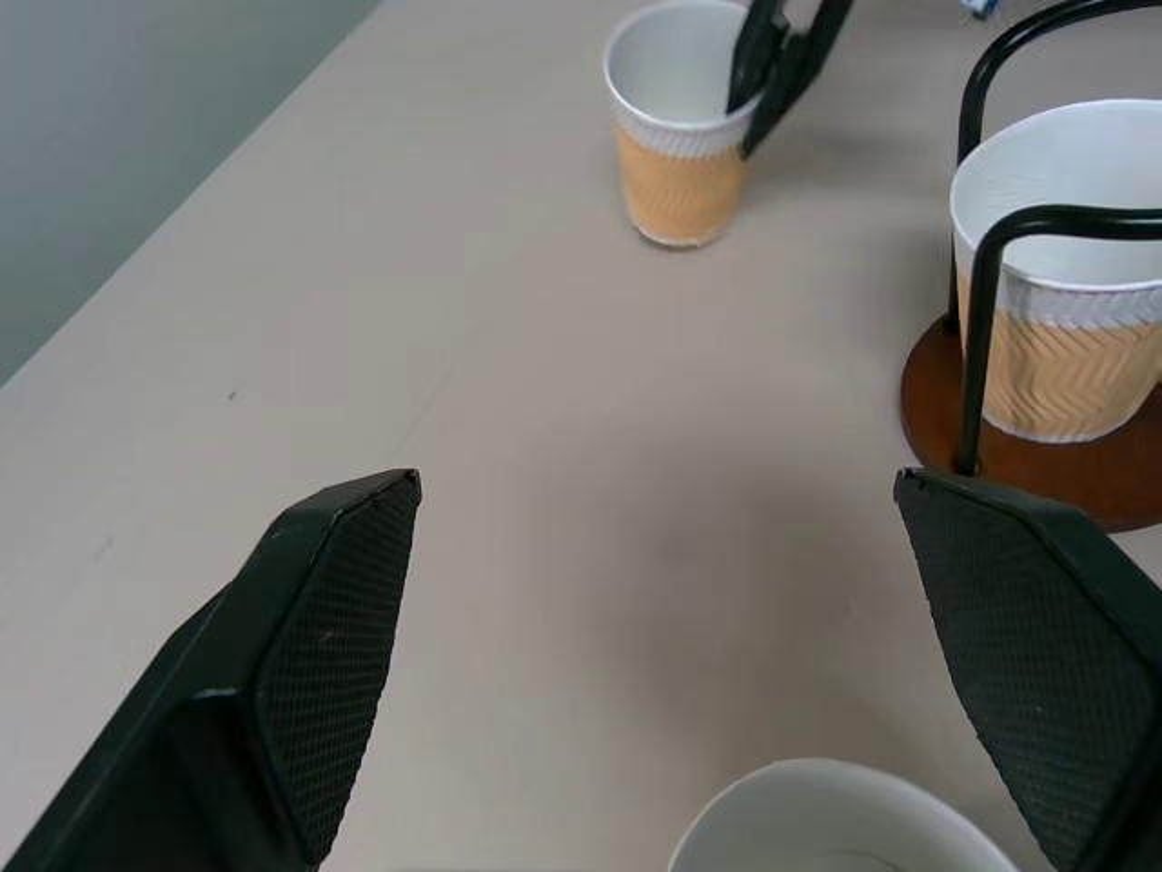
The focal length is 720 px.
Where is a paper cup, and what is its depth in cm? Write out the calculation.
Position in the image: (667, 55)
Endpoints: (617, 131), (750, 115)
Size in pixels = √((750 − 617)² + (131 − 115)²) = 134 px
Physical size ≈ 5.7 cm
Depth = focal length × physical size ÷ size in pixels = 720 × 5.7 ÷ 134 = 30.6 cm
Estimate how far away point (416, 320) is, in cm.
40.6
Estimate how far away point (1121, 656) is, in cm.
6.1
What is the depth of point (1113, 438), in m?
0.249
